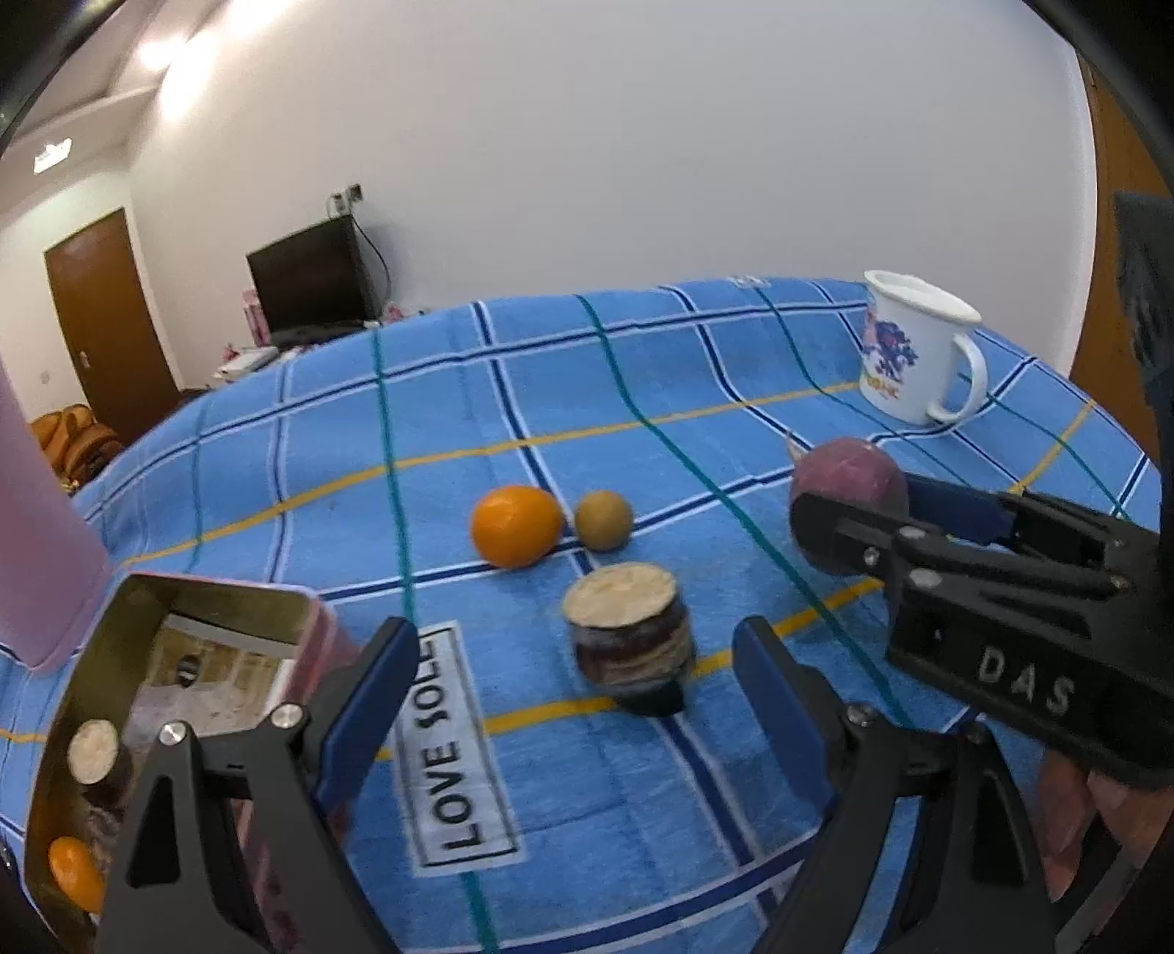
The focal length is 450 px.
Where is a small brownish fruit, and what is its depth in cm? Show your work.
Position in the image: (604, 519)
Edge pixels: (604, 490), (604, 552)
Apparent size = 552 − 490 = 62 px
Actual size ≈ 2.7 cm
Depth = focal length × actual size ÷ apparent size = 450 × 2.7 ÷ 62 = 19.6 cm
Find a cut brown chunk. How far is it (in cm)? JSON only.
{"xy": [628, 635], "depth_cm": 12.4}
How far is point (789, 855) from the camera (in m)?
0.092
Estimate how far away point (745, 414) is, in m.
0.280
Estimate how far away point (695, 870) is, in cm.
9.4
